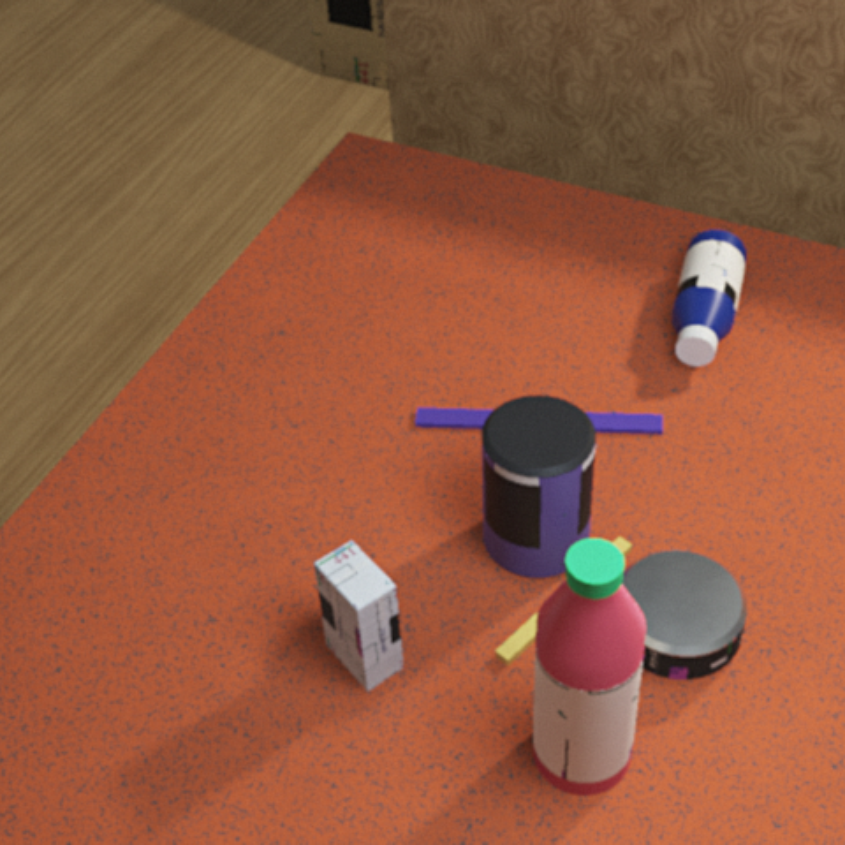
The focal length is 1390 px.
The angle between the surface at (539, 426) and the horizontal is 0 deg.
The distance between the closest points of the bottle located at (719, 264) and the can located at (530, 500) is 16.6 cm.
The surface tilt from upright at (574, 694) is 0 deg.
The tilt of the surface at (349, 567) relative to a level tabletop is 0 deg.
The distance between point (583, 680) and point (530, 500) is 16.8 cm.
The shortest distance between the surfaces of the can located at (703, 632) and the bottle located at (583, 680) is 4.0 cm.
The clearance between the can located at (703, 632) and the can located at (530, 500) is 3.9 cm.
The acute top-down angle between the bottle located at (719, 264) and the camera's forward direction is 19 deg.
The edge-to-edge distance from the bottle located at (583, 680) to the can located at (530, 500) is 10.3 cm.
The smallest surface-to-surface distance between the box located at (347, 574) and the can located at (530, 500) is 9.9 cm.
